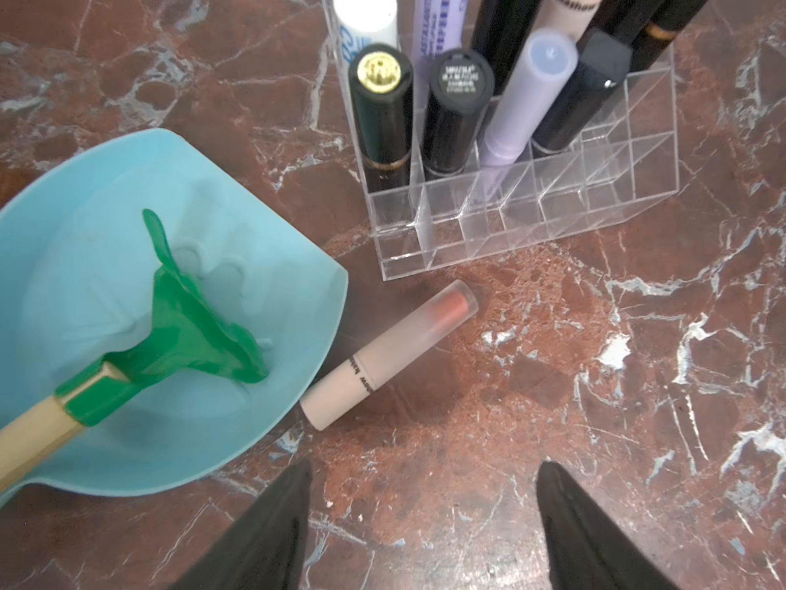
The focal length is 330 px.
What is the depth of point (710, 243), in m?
0.197
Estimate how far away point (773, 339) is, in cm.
19.1
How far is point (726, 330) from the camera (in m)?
0.189
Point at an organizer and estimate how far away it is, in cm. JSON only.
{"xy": [484, 212], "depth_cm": 17.9}
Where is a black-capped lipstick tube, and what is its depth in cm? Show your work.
Pixel: (379, 68)
Endpoints: (354, 118), (412, 118)
Size in the image = 412 - 354 = 58 px
Physical size ~ 1.8 cm
Depth = focal length * physical size / size in the image = 330 * 1.8 / 58 = 10.2 cm
